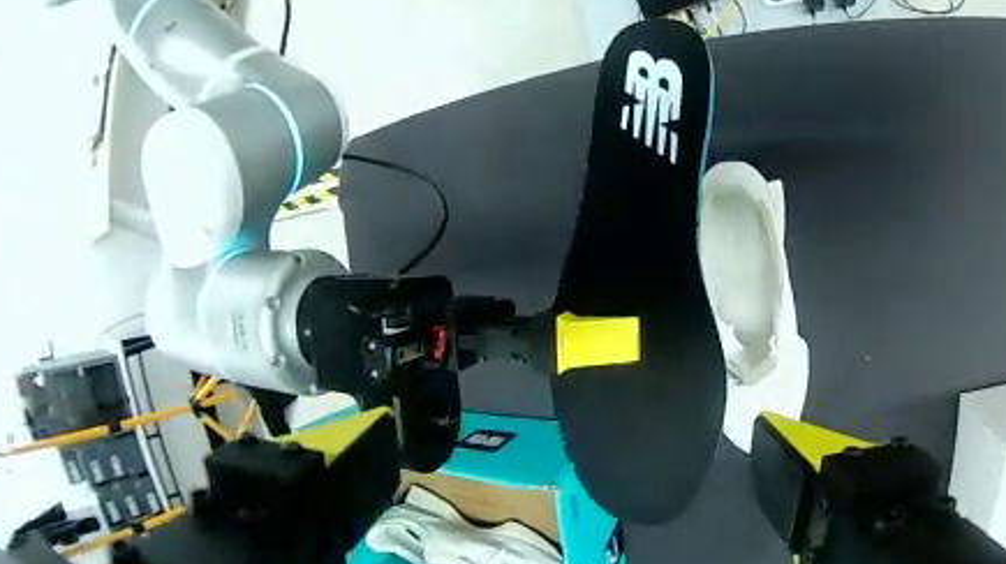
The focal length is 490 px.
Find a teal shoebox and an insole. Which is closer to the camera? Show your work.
Teal shoebox: pixel (507, 472), depth ≈ 43.2 cm
Insole: pixel (641, 421), depth ≈ 22.6 cm
Compare the depths: 22.6 < 43.2
Closer: insole
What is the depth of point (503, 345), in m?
0.23
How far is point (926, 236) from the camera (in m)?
0.40
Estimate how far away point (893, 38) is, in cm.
39.4
